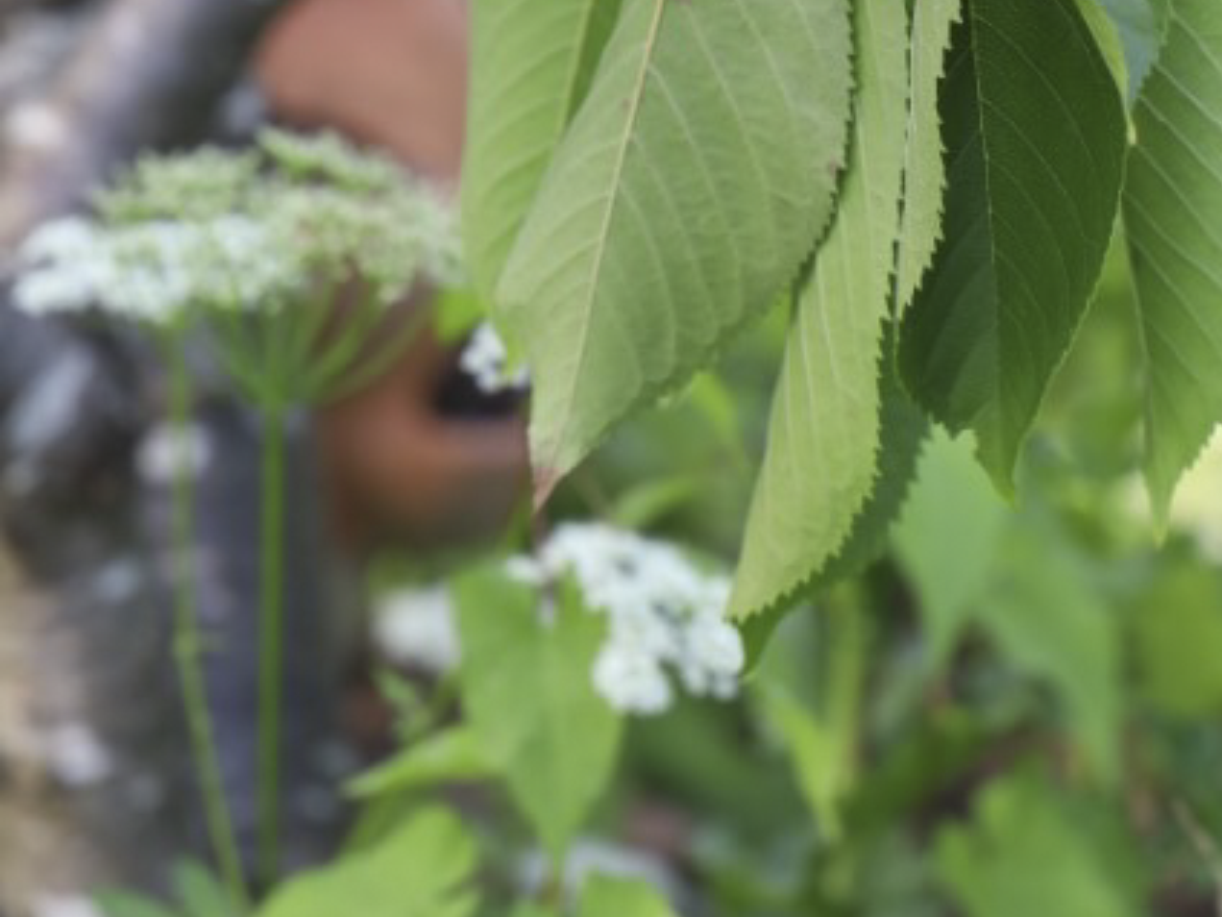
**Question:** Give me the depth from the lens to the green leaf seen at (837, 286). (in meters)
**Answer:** 0.496 meters, roughly.

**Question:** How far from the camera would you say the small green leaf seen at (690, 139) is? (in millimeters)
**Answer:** Depth: 516 millimeters.

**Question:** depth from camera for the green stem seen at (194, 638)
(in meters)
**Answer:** It's 0.853 meters away.

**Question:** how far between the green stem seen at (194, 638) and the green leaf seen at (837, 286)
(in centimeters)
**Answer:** Roughly 40.1 centimeters in a straight line.

